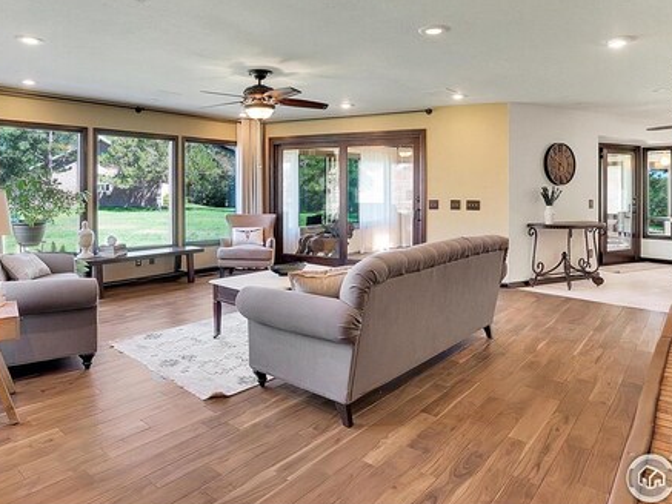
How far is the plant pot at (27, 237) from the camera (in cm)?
526.2
